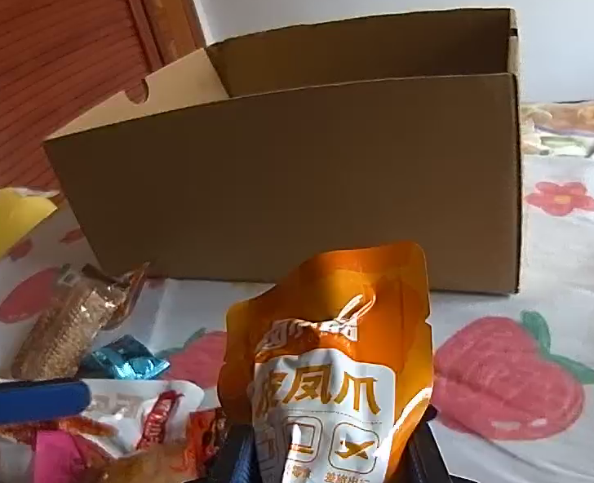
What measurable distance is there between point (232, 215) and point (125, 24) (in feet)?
3.41

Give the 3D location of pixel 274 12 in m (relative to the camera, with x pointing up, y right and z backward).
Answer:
(0.999, -0.107, -2.029)

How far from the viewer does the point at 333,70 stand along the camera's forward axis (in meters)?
0.45

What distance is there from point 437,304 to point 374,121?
10.5 cm

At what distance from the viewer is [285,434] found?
0.10 meters

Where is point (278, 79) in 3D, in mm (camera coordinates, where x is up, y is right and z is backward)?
(160, -19, -479)

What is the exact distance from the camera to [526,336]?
22.7 cm

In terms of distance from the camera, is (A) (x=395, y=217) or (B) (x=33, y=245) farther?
(B) (x=33, y=245)

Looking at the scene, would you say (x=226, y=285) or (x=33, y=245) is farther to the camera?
(x=33, y=245)

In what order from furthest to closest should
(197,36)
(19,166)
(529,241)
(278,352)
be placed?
(197,36)
(19,166)
(529,241)
(278,352)

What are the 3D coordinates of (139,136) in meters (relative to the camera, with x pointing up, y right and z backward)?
(0.063, -0.091, -0.280)

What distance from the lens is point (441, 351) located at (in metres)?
0.23

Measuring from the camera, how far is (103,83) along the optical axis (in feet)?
3.48

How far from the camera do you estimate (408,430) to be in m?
0.10

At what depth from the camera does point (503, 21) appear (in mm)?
366

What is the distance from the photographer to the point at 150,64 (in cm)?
119.0

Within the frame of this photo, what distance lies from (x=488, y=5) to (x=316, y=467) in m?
1.95

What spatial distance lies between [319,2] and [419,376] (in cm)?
208.4

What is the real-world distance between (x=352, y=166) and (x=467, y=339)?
4.05 inches

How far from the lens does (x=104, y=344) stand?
0.30 m

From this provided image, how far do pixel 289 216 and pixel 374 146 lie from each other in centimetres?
6.8

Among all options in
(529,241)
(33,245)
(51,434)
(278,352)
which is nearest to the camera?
(278,352)

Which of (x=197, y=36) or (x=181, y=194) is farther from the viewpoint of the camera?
(x=197, y=36)
